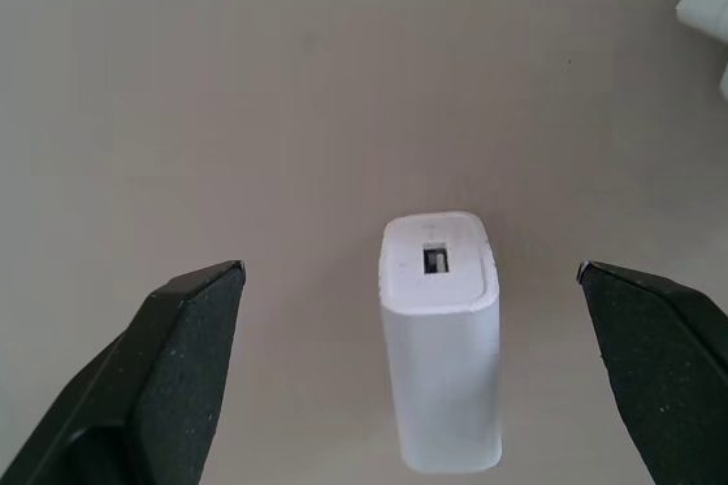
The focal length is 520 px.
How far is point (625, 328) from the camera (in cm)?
8.7
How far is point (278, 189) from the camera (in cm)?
12.8
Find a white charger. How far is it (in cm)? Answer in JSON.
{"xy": [438, 337], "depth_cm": 9.9}
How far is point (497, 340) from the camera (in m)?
0.102
